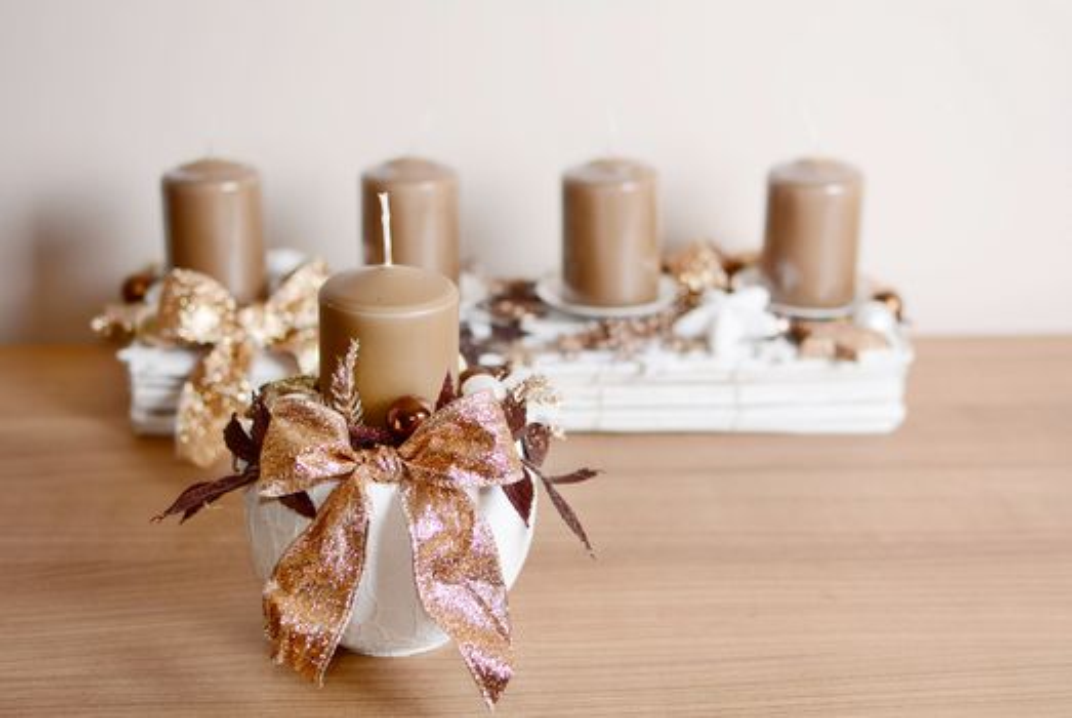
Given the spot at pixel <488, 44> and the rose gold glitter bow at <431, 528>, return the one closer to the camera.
the rose gold glitter bow at <431, 528>

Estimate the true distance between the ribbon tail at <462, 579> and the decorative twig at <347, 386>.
9.6 centimetres

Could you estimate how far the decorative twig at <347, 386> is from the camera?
93.5 centimetres

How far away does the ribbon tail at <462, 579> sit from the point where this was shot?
93.2 centimetres

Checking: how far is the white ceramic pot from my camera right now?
93.4 centimetres

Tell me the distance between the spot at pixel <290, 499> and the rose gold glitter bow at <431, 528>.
6.5 centimetres

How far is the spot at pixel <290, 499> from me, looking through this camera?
94.1 centimetres

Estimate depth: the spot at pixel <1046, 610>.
102.0 centimetres

